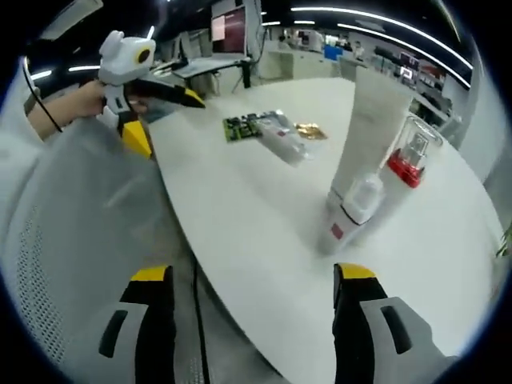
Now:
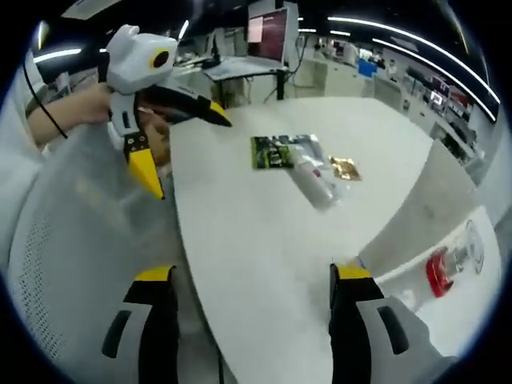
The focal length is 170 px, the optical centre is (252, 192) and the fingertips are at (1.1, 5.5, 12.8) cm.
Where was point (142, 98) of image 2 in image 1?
[129, 91]
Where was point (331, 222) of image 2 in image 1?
[303, 174]
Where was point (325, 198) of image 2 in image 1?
[293, 153]
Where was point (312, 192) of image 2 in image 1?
[281, 150]
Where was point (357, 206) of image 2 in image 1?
[325, 157]
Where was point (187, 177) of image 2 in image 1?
[171, 159]
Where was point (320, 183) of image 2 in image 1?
[286, 140]
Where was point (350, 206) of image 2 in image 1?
[318, 158]
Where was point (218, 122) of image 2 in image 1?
[193, 105]
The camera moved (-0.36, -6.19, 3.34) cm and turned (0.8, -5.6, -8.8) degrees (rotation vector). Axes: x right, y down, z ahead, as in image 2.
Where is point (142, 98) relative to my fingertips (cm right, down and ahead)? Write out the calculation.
Same point in image 1: (129, 91)
Lens distortion: too large to triangulate
Depth by eye ~ 16.3 cm
Right of the camera ~ -14.6 cm
Down from the camera ~ -12.5 cm
Offset = (right, down, depth) - fingertips = (-14.6, -12.5, 16.3) - (1.1, 5.5, 12.8) = (-15.7, -18.0, 3.5) cm
If I closed now, would that point be between the fingertips? no
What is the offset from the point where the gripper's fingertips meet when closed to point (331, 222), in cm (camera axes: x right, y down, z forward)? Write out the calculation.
Same point in image 1: (303, 174)
Lens distortion: too large to triangulate
Depth by eye ~ 23.8 cm
Right of the camera ~ 12.1 cm
Down from the camera ~ 4.6 cm
Offset = (right, down, depth) - fingertips = (12.1, 4.6, 23.8) - (1.1, 5.5, 12.8) = (11.0, -0.9, 11.0) cm
If I closed now, would that point be between the fingertips? no
